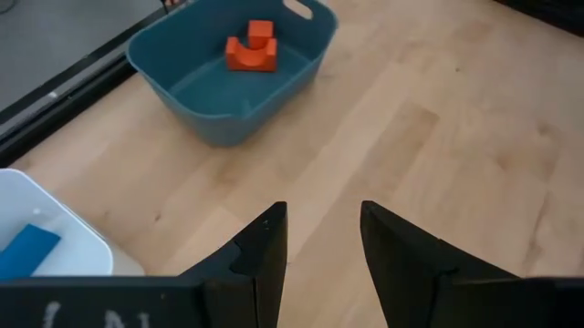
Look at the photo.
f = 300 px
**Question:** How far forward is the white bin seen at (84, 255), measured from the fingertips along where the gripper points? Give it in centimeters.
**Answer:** Roughly 13.2 cm

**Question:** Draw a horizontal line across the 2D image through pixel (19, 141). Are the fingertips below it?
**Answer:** Yes

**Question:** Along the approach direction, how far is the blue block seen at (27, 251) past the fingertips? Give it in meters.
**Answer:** Roughly 0.122 m

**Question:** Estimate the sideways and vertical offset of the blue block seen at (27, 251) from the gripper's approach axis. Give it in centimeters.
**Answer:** Left 24.8 cm, down 10.4 cm

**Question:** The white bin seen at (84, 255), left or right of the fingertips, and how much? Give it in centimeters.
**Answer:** Left 20.7 cm

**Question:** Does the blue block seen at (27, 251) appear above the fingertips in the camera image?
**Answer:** No

